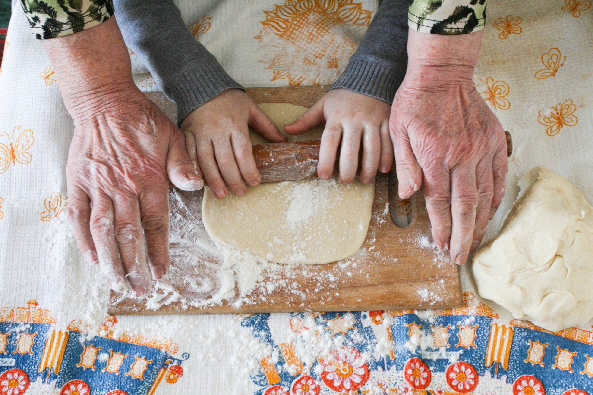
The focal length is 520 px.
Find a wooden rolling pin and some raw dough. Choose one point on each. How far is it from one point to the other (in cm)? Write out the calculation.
Wooden rolling pin: pixel (299, 160), depth ≈ 54.4 cm
Raw dough: pixel (291, 213), depth ≈ 55.8 cm
Offset in the image plane ≈ 5.6 cm
Depth offset = 55.8 - 54.4 = 1.4 cm
Straight-line distance = √(offset in the image plane² + depth offset²) = √(5.6² + 1.4²) = 5.8 cm
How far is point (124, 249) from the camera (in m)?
0.483
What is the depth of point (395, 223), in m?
0.578
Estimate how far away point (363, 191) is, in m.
0.563
